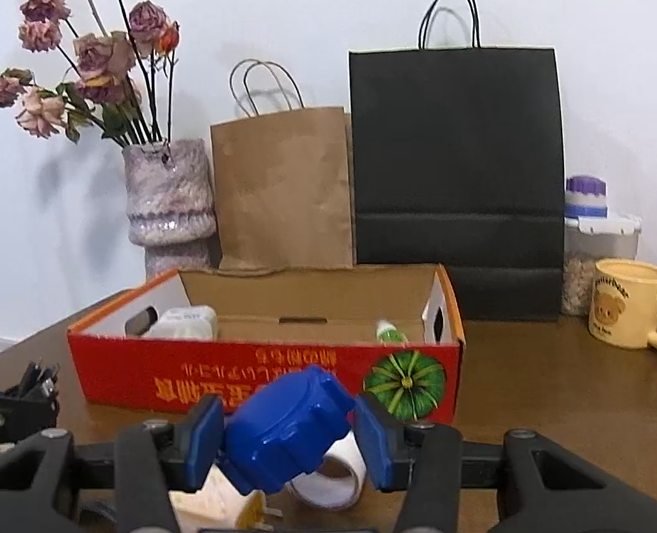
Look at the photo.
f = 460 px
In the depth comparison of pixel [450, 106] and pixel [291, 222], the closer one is pixel [450, 106].
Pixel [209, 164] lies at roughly 27.0 inches from the camera.
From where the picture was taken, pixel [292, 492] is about 10.3 inches away.
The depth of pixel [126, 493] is 2.5 inches.
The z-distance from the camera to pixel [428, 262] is 21.6 inches.
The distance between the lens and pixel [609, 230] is 18.9 inches.
